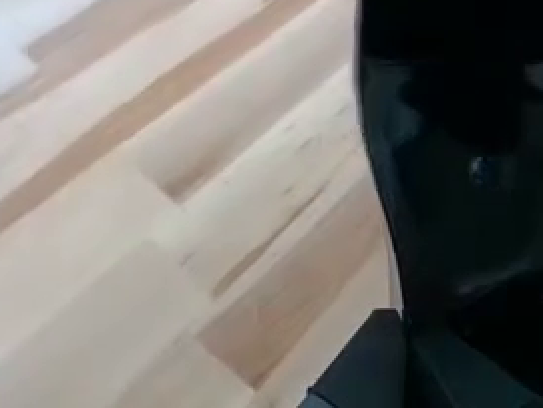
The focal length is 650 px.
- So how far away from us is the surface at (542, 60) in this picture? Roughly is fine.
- The surface at (542, 60) has a depth from the camera of 12 cm.
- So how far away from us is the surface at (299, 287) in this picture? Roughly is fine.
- The surface at (299, 287) has a depth from the camera of 33 cm.
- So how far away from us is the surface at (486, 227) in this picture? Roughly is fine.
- The surface at (486, 227) has a depth from the camera of 12 cm.
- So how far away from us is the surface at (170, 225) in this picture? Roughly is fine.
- The surface at (170, 225) has a depth from the camera of 33 cm.
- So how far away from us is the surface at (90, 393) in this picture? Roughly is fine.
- The surface at (90, 393) has a depth from the camera of 28 cm.
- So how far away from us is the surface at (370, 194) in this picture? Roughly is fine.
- The surface at (370, 194) has a depth from the camera of 37 cm.
